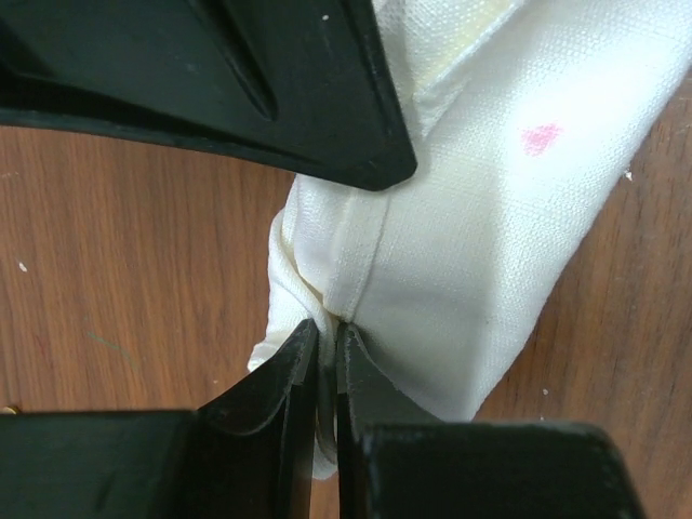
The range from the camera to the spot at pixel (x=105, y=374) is eight inches.
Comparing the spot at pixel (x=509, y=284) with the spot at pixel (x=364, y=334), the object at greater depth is the spot at pixel (x=364, y=334).
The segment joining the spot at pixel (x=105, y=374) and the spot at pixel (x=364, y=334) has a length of six inches.
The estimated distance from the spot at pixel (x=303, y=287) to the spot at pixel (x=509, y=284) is three inches.
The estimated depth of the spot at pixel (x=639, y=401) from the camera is five inches.
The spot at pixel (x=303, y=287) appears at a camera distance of six inches.
